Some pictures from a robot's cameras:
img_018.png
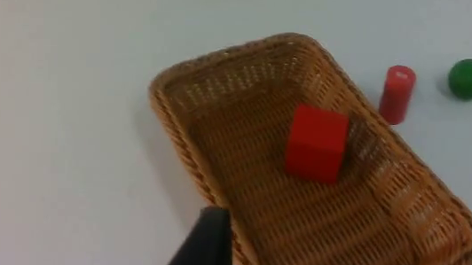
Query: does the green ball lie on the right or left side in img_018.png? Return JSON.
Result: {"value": "right"}
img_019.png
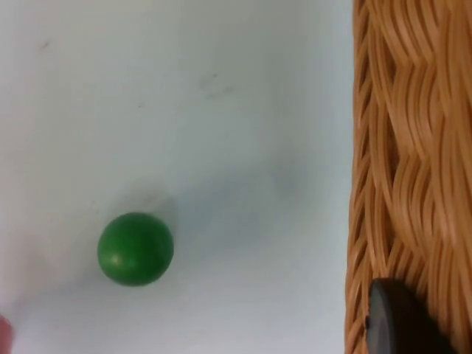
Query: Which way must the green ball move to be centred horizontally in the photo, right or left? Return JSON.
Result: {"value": "right"}
